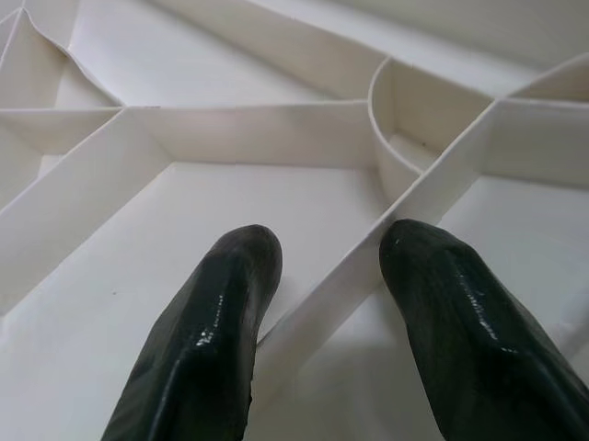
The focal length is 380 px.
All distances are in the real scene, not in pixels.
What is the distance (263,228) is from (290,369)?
0.131 feet

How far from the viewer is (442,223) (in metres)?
0.112

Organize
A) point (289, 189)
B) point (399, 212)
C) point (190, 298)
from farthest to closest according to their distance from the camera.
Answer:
point (289, 189), point (399, 212), point (190, 298)

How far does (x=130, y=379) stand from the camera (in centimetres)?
6.0

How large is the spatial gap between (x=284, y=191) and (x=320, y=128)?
0.028 metres

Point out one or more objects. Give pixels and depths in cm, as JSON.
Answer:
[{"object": "round socket", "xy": [397, 137], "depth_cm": 13.4}]

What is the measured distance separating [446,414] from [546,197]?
7.2cm

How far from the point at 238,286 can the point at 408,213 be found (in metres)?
0.053

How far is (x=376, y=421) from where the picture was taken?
0.089 metres

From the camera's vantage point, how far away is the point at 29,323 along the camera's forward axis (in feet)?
0.483

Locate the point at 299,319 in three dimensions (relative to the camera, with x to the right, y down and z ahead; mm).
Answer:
(1, 24, 92)

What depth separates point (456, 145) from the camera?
0.098 m

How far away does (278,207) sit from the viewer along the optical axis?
0.140m

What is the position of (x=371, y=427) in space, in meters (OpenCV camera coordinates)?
(0.018, 0.050, 0.089)

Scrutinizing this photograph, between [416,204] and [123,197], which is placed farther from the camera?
[123,197]

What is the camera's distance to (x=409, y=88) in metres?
0.120

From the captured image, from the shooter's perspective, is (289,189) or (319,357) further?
(289,189)

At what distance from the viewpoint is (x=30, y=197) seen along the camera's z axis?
0.491ft
